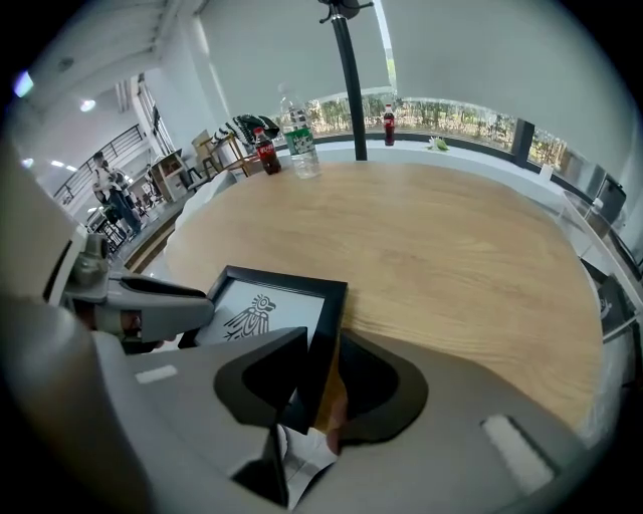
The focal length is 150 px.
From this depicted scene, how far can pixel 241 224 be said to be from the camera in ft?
0.872

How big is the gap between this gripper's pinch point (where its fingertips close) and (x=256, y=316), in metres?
0.056

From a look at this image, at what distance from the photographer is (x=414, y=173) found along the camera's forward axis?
278 millimetres

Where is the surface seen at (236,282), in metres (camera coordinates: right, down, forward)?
(-0.091, 0.030, 0.143)

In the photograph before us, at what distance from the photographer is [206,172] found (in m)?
1.246

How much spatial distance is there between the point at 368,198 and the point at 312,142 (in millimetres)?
206

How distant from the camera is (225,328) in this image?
12.3 cm

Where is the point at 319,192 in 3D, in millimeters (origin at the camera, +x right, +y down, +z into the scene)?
(-7, -120, 285)

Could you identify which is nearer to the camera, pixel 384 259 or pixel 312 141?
pixel 384 259

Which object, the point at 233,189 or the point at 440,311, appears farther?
the point at 233,189

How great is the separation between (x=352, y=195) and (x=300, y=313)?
0.693 feet

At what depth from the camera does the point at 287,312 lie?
0.399 ft

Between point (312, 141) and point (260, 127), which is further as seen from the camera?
point (260, 127)

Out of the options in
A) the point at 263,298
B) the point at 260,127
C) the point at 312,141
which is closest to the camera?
the point at 263,298

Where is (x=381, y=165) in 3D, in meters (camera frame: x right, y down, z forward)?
(0.146, -0.224, 0.339)

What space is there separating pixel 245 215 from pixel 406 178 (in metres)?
0.338

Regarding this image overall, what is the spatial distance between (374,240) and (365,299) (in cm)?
7.4

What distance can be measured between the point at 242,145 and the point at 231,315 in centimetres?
197.6

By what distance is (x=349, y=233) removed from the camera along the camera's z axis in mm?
184

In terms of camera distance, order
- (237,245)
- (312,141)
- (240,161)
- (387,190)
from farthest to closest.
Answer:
(240,161)
(312,141)
(387,190)
(237,245)

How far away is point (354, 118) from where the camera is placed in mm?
449

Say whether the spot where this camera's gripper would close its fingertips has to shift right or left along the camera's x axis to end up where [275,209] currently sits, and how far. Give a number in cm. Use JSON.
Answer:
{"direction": "left", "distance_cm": 8.3}

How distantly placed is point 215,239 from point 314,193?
0.212m

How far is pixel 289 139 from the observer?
0.939 feet

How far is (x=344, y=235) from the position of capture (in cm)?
18.4

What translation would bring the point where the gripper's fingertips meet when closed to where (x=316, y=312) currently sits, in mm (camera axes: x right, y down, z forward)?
(2, -5, 11)
